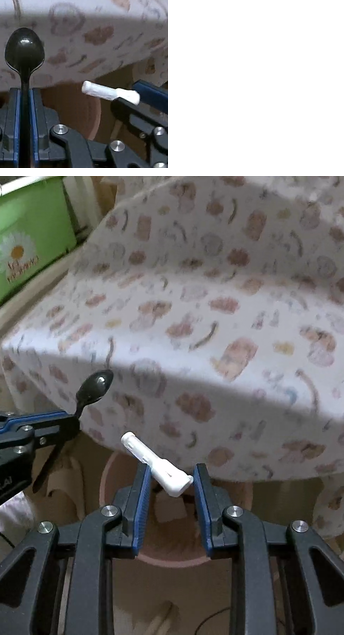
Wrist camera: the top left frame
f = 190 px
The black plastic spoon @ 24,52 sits 12.2 cm from the camera.
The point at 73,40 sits 17.9 cm from the camera.
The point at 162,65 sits 38.0 cm from the camera.
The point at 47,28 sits 15.0 cm from the camera.
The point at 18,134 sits 7.9 cm from the camera.
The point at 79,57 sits 21.7 cm from the camera.
